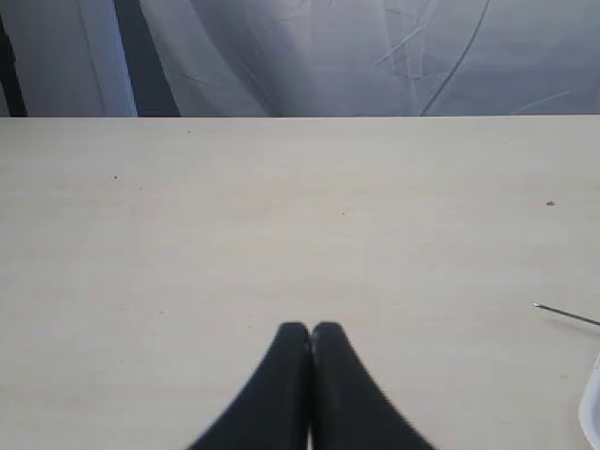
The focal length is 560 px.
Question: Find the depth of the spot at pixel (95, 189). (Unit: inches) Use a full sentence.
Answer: The spot at pixel (95, 189) lies at roughly 21.1in from the camera.

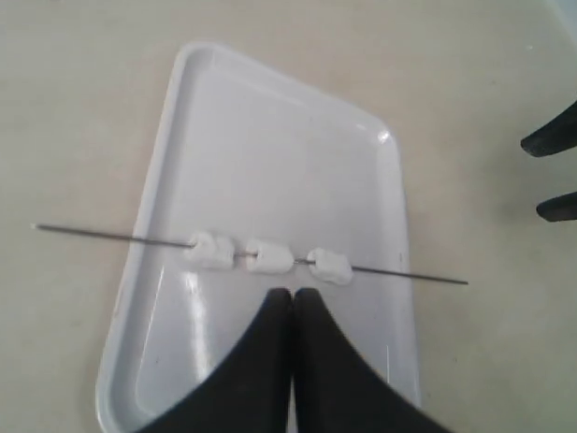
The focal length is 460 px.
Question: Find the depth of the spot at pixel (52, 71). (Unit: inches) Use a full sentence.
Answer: The spot at pixel (52, 71) lies at roughly 9.9in from the camera.

